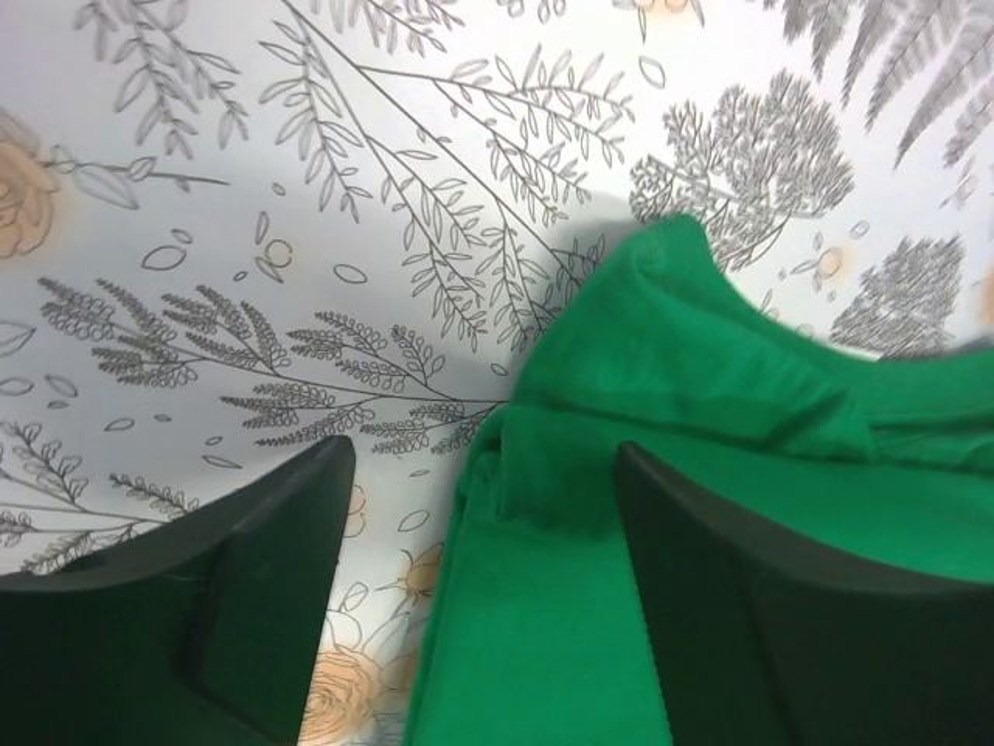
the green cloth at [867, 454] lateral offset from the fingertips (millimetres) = right by 128
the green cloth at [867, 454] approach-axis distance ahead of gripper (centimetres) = 3
